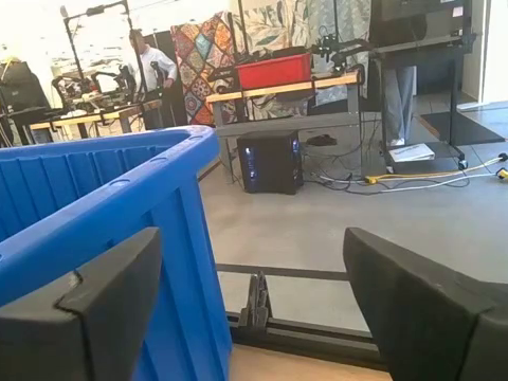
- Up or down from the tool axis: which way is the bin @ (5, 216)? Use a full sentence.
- In the gripper frame, pointing straight at the bin @ (5, 216) requires the gripper to move down.
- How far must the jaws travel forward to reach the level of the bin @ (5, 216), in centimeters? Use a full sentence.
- The forward distance from the fingertips along the approach axis to the bin @ (5, 216) is 22.5 centimeters.
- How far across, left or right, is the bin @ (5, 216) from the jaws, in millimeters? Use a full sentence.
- Taken left-right from the claw, the bin @ (5, 216) is located 240 millimeters to the left.
